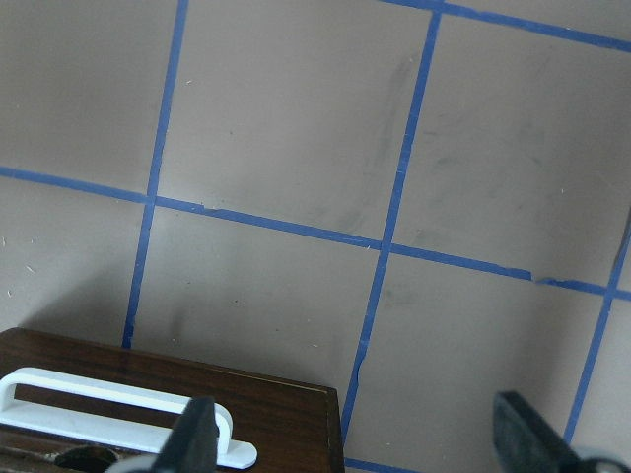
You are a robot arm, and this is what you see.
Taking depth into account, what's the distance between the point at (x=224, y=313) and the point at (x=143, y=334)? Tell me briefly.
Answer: Just about 8.8 cm.
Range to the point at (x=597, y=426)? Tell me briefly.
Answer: Somewhere near 48.6 cm.
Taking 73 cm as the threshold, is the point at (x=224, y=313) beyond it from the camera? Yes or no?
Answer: no
